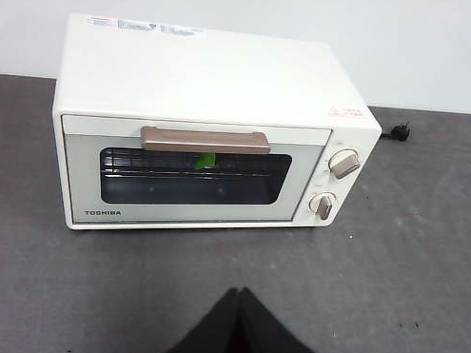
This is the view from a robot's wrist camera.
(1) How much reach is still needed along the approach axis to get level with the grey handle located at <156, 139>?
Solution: 32.2 centimetres
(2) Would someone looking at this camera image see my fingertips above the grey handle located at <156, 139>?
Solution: No
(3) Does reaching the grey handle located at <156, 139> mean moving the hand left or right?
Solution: Left
